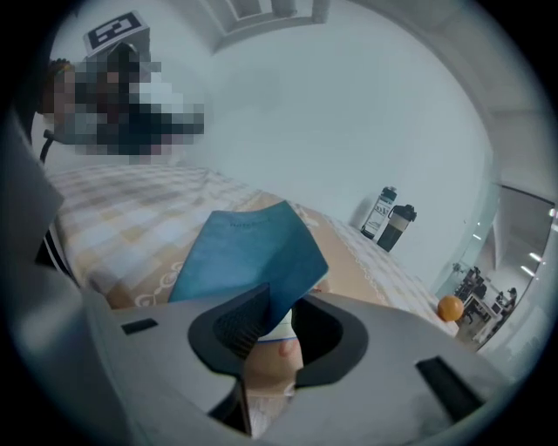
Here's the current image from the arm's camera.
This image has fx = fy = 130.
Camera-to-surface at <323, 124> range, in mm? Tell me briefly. 503 millimeters.
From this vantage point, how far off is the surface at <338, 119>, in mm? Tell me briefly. It's roughly 490 millimeters from the lens.
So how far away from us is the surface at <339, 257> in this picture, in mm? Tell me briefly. The depth is 268 millimeters.
